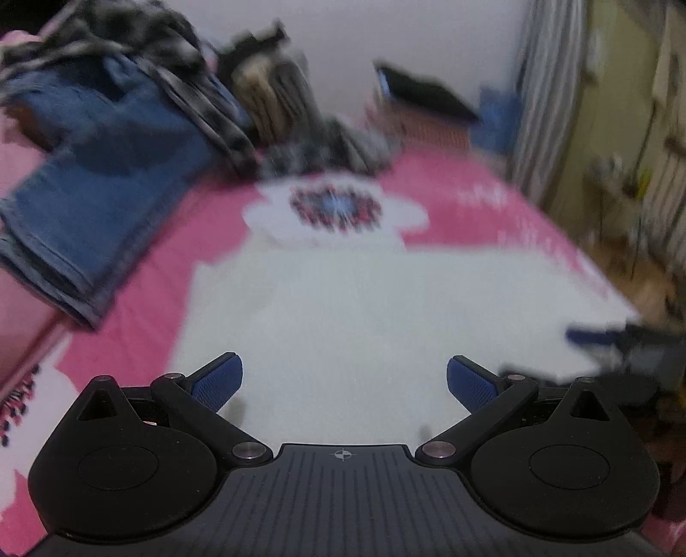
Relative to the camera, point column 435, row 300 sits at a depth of 27.4 centimeters.
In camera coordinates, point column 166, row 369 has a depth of 20.1 centimeters.
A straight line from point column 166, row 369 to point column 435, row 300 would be 22.6 centimeters long.
